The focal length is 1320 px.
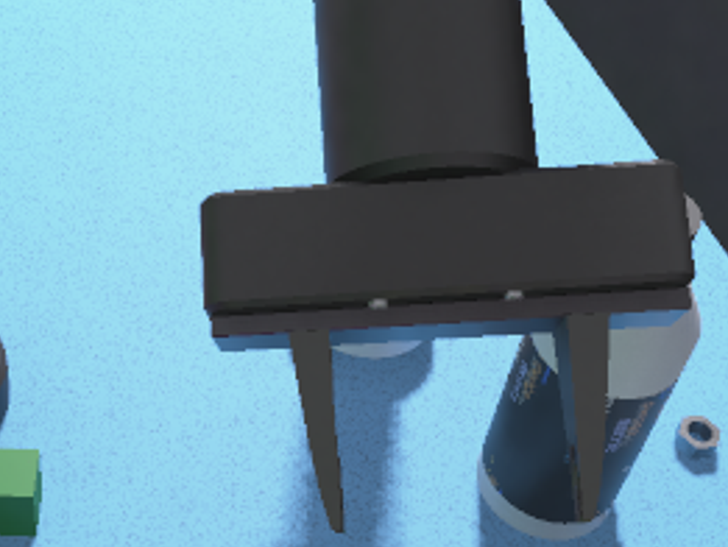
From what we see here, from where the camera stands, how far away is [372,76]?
34.9cm

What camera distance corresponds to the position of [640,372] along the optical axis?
1.835ft

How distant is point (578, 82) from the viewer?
0.894 metres

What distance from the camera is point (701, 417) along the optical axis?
707mm

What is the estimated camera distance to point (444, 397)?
70.5 cm

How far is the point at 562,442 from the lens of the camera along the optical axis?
601 millimetres

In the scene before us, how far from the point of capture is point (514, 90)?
35.5 centimetres

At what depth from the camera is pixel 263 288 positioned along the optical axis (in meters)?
0.340
